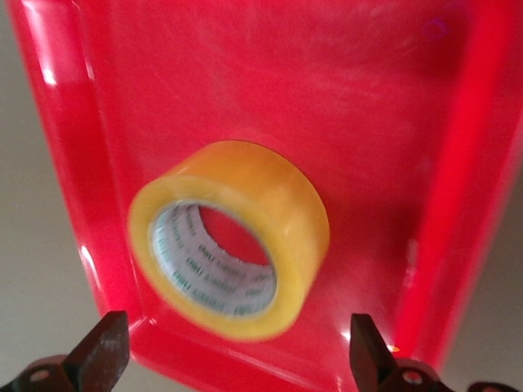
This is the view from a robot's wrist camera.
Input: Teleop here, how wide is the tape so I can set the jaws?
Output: 4.2 inches
